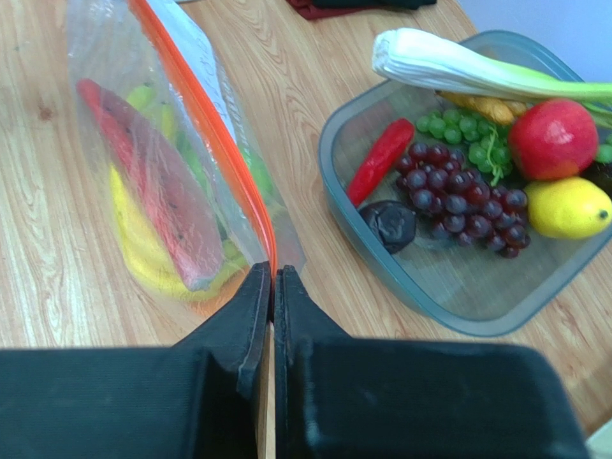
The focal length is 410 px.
> farther from camera: the spot at pixel (x=64, y=68) or the spot at pixel (x=590, y=307)?
the spot at pixel (x=590, y=307)
> What's the depth of the spot at pixel (x=92, y=210) in this frame? Report lengths in centimetres. No need to be exact.
37 centimeters
> Does the camera see the spot at pixel (x=335, y=211) at a greater distance than the spot at pixel (x=263, y=291)?
yes
> Give the 3D distance separating the spot at pixel (x=92, y=210) and the spot at pixel (x=335, y=211). Report lengths in centimetres. No need to be exact.
23 centimeters
> What's the z-distance of the spot at pixel (x=87, y=186) from the camera? Report lengths in centimetres. No need to be exact.
38 centimeters
